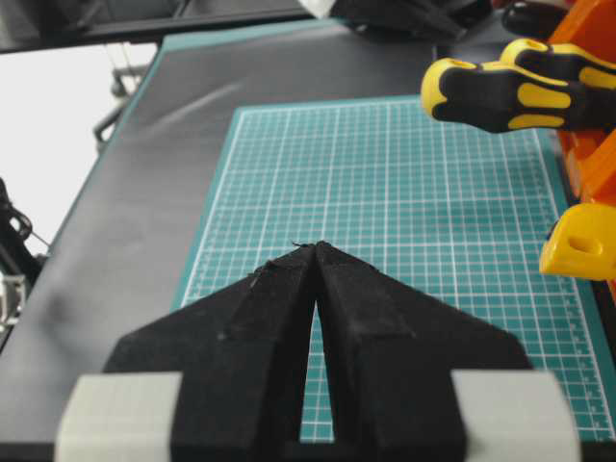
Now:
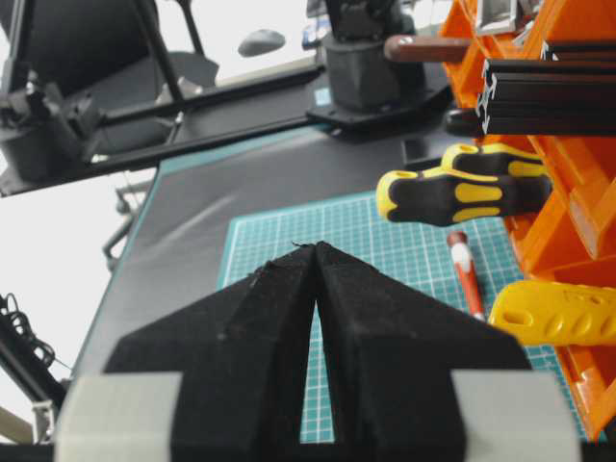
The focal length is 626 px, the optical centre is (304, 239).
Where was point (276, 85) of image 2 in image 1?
out of view
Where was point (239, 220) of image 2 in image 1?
[244, 111]
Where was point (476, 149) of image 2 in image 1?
[545, 47]
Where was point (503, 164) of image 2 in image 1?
[575, 68]
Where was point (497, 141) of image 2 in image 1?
[568, 41]
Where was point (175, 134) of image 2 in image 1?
[183, 8]
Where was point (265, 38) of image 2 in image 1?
out of view
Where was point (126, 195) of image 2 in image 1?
[124, 78]
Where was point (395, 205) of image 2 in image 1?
[444, 99]
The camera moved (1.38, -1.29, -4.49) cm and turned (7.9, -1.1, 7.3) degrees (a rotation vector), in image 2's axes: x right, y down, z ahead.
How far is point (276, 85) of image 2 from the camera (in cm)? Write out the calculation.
In image 1: out of view, so can't triangulate
Estimated depth ≈ 92.7 cm
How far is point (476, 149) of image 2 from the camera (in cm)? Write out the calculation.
In image 1: (545, 47)
Lens distortion: small
Without the rotation = (545, 47) rotated by (-7.9, 1.1, -7.3) degrees = (530, 108)
Shift in x = 530 − 476 = 54 px
Pixels from centre = 530 − 304 = 226 px
Depth = (focal length × move right − pixels from centre × move ahead) / shift = (626 × 1.38 − 226 × (-4.49)) / 54 = (863.88 − (-1014.74)) / 54 = 1878.62 / 54 = 34.8 cm
